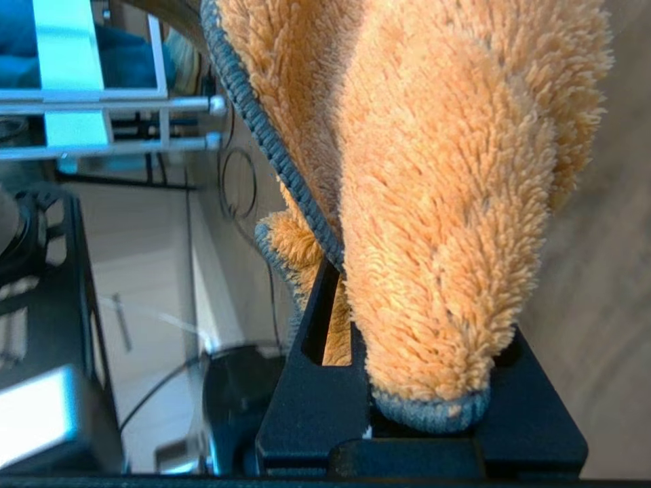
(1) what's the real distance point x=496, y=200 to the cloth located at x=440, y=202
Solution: About 0.3 inches apart.
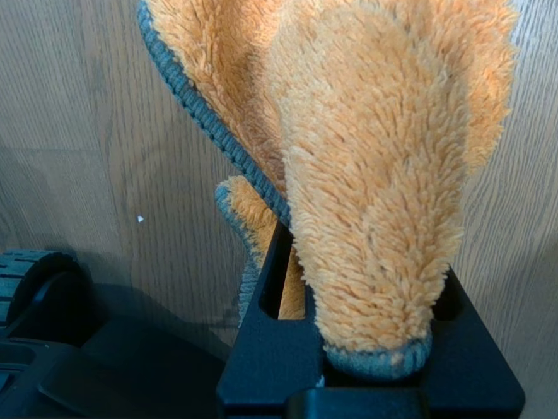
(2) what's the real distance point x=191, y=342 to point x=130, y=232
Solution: About 6.9 inches apart.
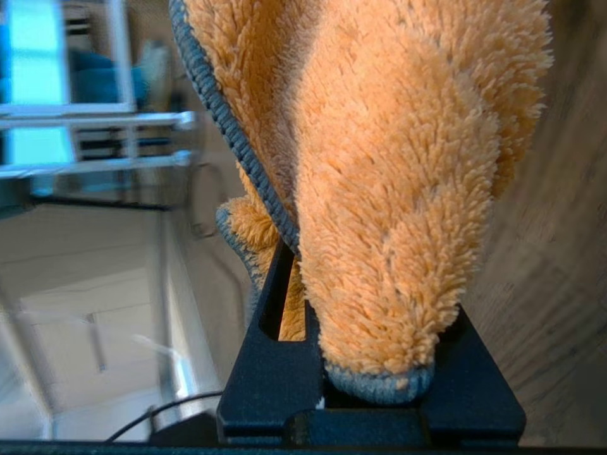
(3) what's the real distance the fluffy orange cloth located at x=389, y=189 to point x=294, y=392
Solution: About 1.5 inches apart.
